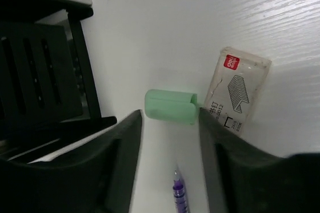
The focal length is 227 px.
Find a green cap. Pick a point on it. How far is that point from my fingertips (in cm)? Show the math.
Where the fingertips would meet: pixel (170, 115), depth ~ 14.9 cm
Green cap: pixel (171, 105), depth ~ 16.5 cm
Ahead = object depth - fingertip depth = 16.5 - 14.9 = 1.6 cm
Right of the fingertips ~ 0.0 cm
Down from the fingertips ~ -0.4 cm
Straight-line distance = sqrt(ahead**2 + right**2 + down**2) = sqrt(1.6**2 + 0.0**2 + (-0.4)**2) = 1.6 cm
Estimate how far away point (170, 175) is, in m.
0.193
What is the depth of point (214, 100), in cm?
15.0
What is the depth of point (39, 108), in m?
0.158
